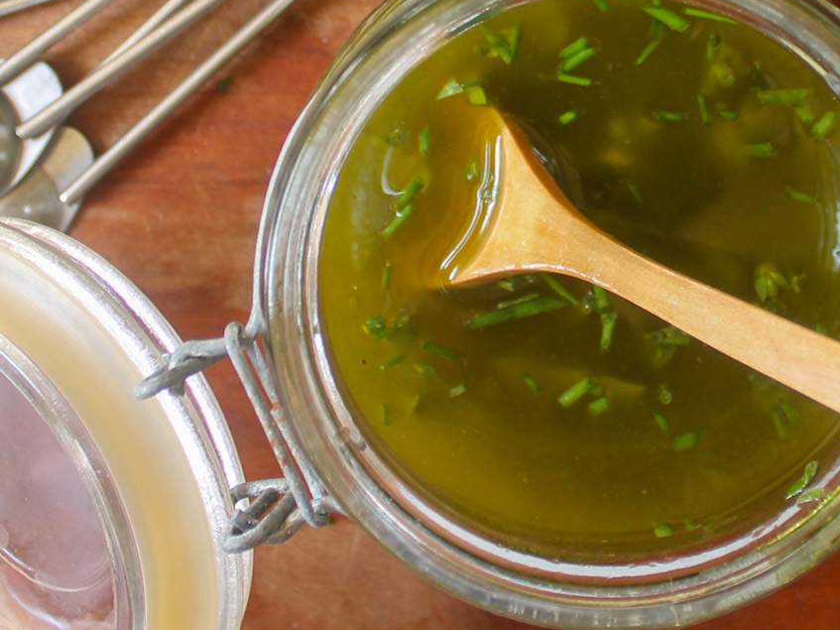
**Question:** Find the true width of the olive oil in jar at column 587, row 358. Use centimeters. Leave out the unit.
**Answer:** 8

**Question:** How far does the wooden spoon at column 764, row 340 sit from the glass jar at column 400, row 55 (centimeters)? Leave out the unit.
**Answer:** 7

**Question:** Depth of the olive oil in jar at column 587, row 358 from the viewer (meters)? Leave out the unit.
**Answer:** 0.26

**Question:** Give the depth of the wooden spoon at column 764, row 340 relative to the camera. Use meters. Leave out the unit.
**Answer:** 0.23

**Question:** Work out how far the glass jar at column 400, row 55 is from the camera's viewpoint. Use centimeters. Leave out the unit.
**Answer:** 26

